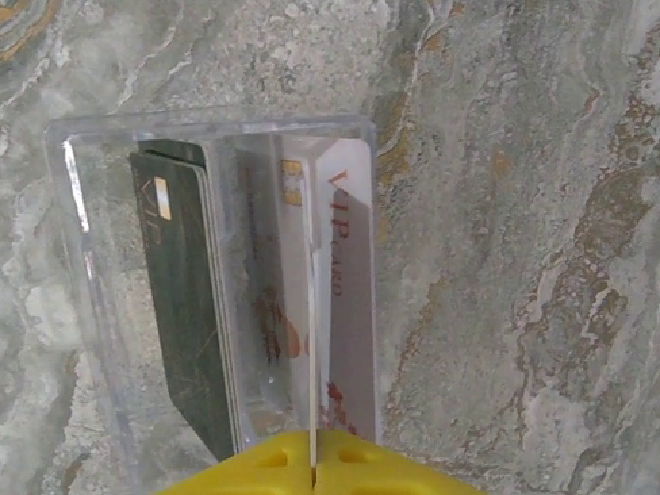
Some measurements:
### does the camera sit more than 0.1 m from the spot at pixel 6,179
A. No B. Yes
B

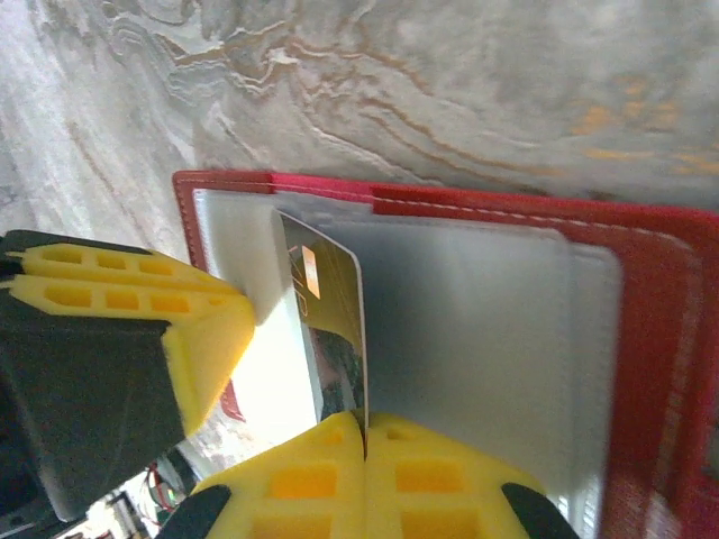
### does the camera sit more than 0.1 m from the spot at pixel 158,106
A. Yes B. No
A

